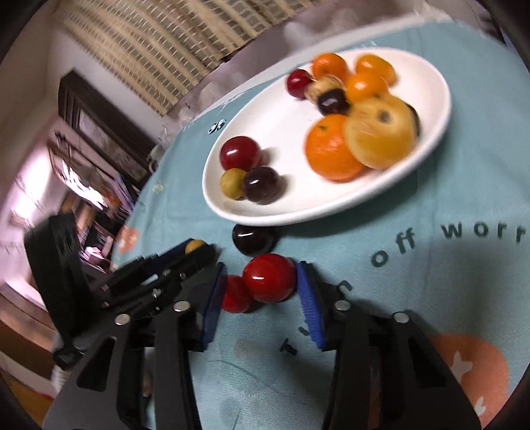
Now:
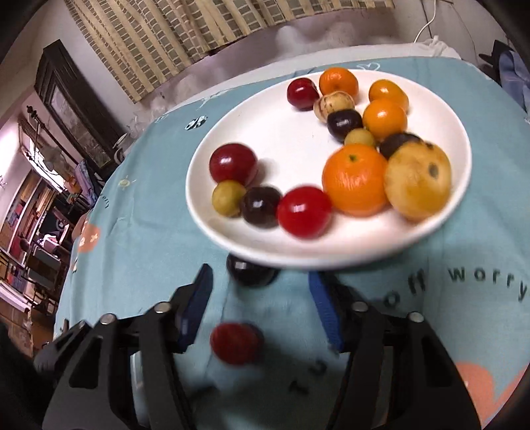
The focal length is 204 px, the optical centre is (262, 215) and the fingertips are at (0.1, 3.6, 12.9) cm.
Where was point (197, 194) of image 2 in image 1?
[212, 185]
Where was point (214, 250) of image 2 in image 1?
[227, 229]
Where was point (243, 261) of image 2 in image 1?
[244, 228]
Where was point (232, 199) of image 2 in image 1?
[235, 182]
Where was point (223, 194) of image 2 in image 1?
[228, 179]
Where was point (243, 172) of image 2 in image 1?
[248, 160]
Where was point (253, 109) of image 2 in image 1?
[260, 105]
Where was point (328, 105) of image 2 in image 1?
[315, 89]
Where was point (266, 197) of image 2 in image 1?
[263, 177]
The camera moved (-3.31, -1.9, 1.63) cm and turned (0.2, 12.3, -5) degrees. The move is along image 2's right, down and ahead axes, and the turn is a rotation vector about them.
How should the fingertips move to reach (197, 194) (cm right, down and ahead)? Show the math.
Match in image 1: (212, 185)
Lens distortion: small
With the camera's turn undone = (212, 185) rotated by (-0.2, -12.3, 5) degrees = (165, 177)
Parallax in x = 165 - 197 = -32 px
Pixels from centre = 165 - 262 = -97 px
Depth = (focal length * move right - pixels from centre * move ahead) / parallax = (204 * (-3.31) - (-97) * 1.63) / (-32) = (-675.24 - (-158.11)) / (-32) = -517.13 / (-32) = 16.2 cm
Right of the camera ~ -5.4 cm
Down from the camera ~ -1.8 cm
From the fingertips = (right, down, depth) - fingertips = (-5.4, -1.8, 16.2) - (0.1, 3.6, 12.9) = (-5.5, -5.4, 3.3) cm
Between the fingers? no
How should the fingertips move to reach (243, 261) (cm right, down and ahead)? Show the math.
Match in image 1: (244, 228)
Lens distortion: small
With the camera's turn undone = (244, 228) rotated by (-0.2, -12.3, 5) degrees = (197, 226)
Parallax in x = 197 - 243 = -46 px
Pixels from centre = 197 - 262 = -65 px
Depth = (focal length * move right - pixels from centre * move ahead) / parallax = (204 * (-3.31) - (-65) * 1.63) / (-46) = (-675.24 - (-105.95)) / (-46) = -569.29 / (-46) = 12.4 cm
Right of the camera = (x - centre x) * depth / focal length = (243 - 262) * 12.4 / 204 = -1.2 cm
Down from the camera = (y - centre y) * depth / focal length = (261 - 215) * 12.4 / 204 = 2.8 cm
From the fingertips = (right, down, depth) - fingertips = (-1.2, 2.8, 12.4) - (0.1, 3.6, 12.9) = (-1.3, -0.8, -0.5) cm
Between the fingers? yes
